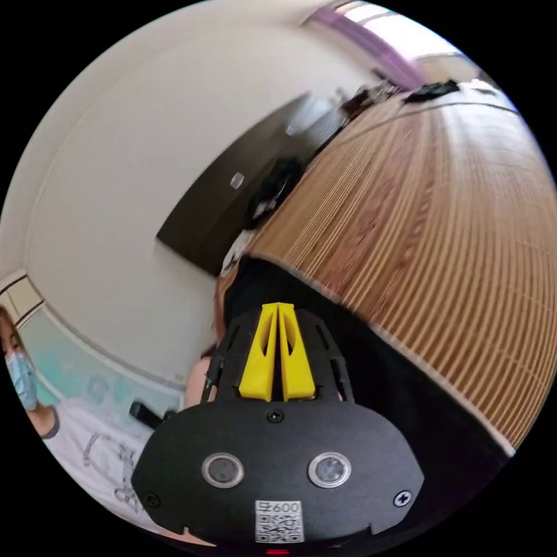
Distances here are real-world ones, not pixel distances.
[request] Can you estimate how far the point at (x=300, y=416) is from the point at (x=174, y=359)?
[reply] roughly 8.4 ft
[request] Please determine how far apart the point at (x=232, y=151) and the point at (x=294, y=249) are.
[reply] About 4.9 ft, straight-line.
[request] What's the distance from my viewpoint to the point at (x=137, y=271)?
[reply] About 4.6 ft.
